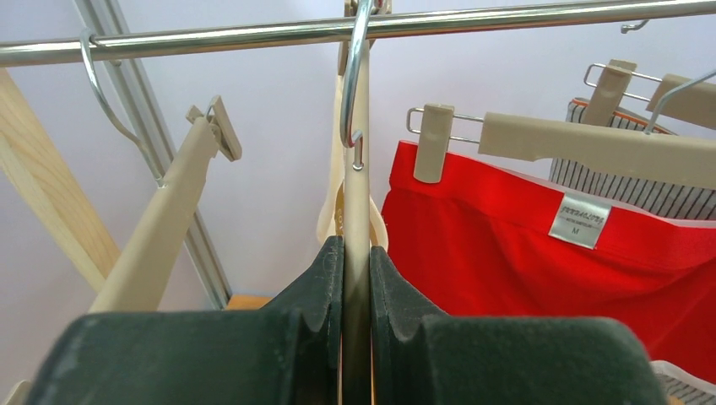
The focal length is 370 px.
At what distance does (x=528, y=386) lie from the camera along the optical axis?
3.1cm

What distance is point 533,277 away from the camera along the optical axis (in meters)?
0.293

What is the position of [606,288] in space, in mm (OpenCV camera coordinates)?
(181, 62, 269)

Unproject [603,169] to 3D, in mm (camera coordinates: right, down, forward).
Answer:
(153, -24, 231)

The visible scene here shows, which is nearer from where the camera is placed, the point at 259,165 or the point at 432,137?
the point at 432,137

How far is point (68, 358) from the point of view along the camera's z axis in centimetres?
3.2

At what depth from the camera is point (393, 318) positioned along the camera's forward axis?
7.6 centimetres

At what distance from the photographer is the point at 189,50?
0.527 ft

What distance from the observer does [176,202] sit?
8.18 inches

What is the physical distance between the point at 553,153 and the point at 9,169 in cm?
30.7

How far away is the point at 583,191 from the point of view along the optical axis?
0.948 feet

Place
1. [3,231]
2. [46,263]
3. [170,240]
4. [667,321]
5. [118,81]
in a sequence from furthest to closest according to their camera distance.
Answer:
1. [118,81]
2. [46,263]
3. [3,231]
4. [667,321]
5. [170,240]

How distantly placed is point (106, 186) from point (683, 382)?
0.653 meters

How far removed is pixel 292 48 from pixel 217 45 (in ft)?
1.050

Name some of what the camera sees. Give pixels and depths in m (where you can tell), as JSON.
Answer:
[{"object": "red underwear", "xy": [523, 261], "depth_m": 0.287}, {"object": "cream underwear", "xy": [331, 215]}, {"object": "metal rail", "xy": [507, 20], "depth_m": 0.165}, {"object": "empty beige clip hanger", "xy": [169, 212]}]

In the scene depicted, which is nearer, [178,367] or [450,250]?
[178,367]

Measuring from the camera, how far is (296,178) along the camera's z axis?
22.31 inches

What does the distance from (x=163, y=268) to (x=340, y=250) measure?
123 millimetres
